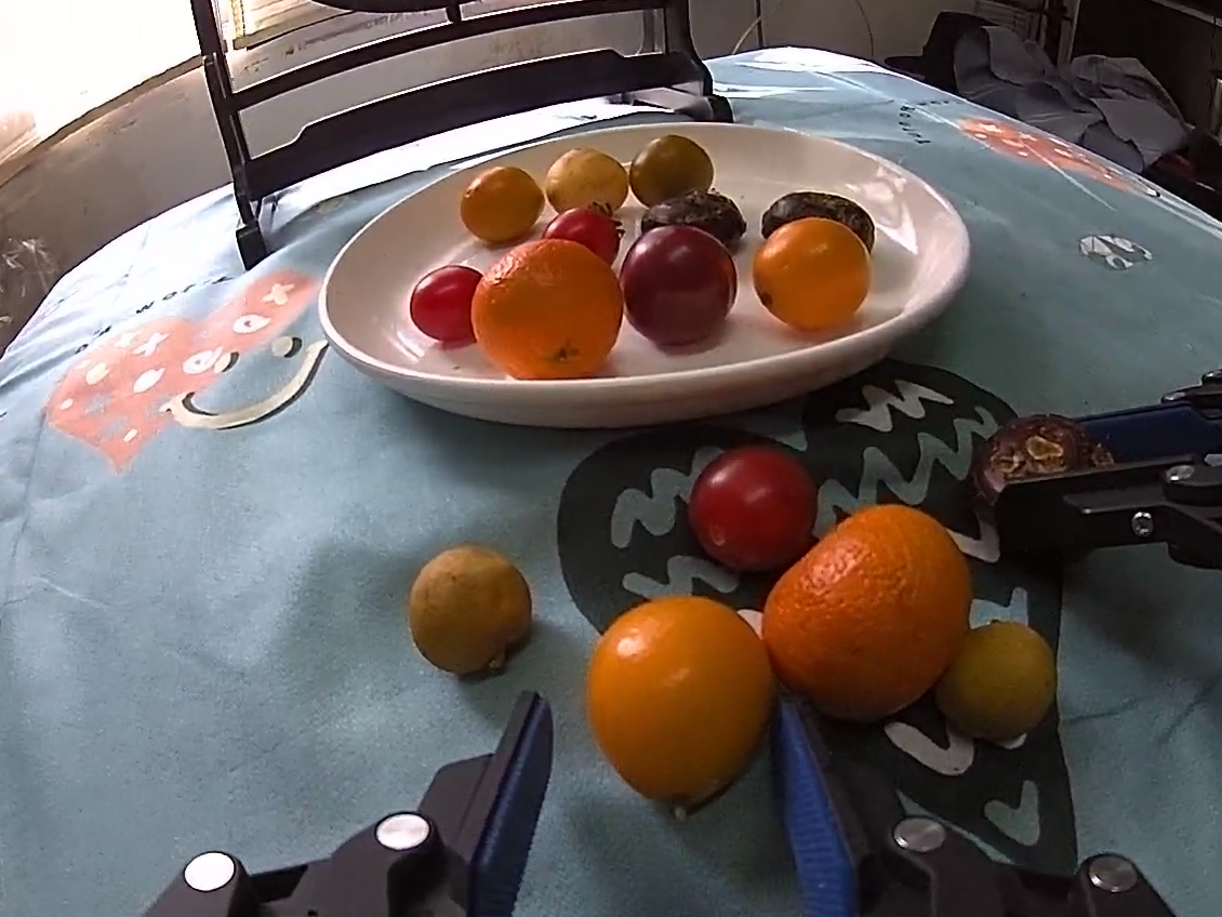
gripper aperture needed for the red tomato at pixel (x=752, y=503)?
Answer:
Roughly 1.2 inches.
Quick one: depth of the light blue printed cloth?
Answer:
Roughly 5.7 inches.
